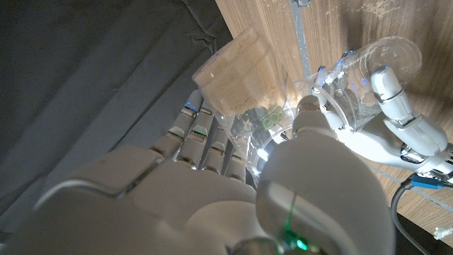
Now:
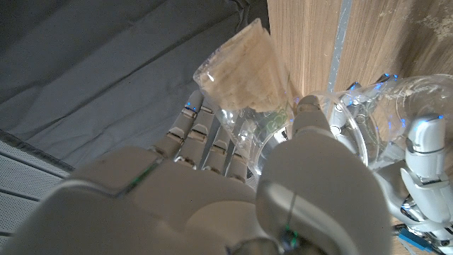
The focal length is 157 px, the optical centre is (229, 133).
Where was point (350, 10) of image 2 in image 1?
[301, 17]
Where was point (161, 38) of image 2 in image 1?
[146, 92]
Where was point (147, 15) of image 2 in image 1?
[129, 77]
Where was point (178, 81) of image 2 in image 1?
[171, 124]
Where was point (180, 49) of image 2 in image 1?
[166, 95]
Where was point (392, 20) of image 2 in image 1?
[337, 15]
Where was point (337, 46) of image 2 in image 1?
[302, 47]
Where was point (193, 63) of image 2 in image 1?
[180, 103]
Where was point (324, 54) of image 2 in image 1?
[293, 57]
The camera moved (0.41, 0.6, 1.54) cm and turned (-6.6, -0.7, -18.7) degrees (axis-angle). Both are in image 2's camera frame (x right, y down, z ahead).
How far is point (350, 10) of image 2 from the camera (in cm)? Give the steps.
In image 1: (301, 17)
Lens distortion: small, but non-square pixels can throw off triangulation
Estimated depth ≈ 25.7 cm
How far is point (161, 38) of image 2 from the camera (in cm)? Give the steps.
In image 1: (146, 92)
Lens distortion: small, but non-square pixels can throw off triangulation
Estimated depth ≈ 42.8 cm
